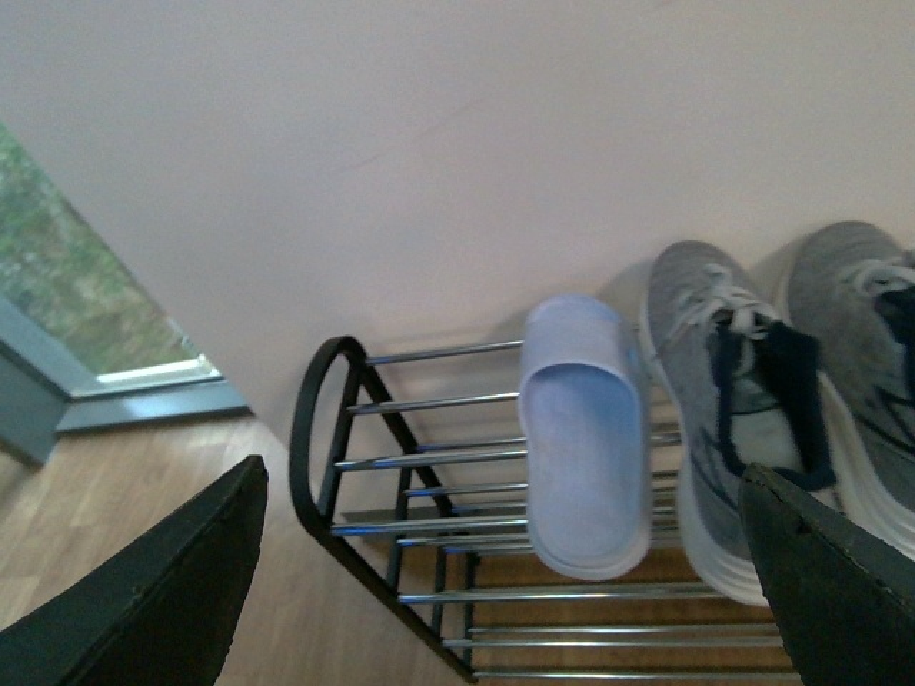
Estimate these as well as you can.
1. side-to-side offset of the sneaker at (x=849, y=282) from fingertips
Use millimeters. Number only. Use signs: + is right.
+245
2. how much further forward from fingertips to the sneaker at (x=849, y=282)
Use millimeters. Number only.
263
3. Identify whether the shoe at (x=582, y=410) is left or right of the gripper in the image.
right
4. What depth would a depth sensor at the camera report for the shoe at (x=582, y=410)? Use millimeters. Number only.
415
